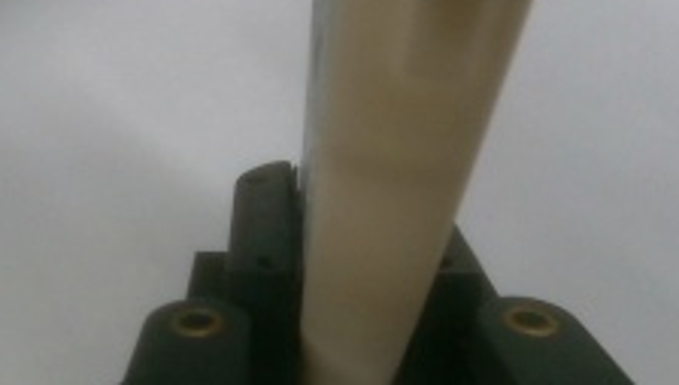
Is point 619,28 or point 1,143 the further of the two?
point 619,28

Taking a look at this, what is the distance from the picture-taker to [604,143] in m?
0.22

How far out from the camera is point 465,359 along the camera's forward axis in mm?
78

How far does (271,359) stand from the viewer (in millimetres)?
78

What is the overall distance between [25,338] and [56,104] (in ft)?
0.30

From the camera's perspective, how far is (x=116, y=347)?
17.9 cm

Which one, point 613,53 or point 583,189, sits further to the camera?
point 613,53

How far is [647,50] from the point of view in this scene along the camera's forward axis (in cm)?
24.4

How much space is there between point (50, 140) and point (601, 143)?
0.18 meters

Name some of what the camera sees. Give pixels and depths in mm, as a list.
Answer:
- case [416,113]: 55 mm

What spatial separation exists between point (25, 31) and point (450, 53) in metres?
0.25

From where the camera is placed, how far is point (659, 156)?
0.22 m

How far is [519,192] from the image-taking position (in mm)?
209

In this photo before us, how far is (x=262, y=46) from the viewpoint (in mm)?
246

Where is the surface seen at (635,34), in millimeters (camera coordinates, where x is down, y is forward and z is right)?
(-57, 248, 106)

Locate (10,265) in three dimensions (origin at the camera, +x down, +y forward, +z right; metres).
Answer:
(0.022, 0.193, -0.101)

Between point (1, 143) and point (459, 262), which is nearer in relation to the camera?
point (459, 262)

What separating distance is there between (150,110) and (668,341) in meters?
0.17
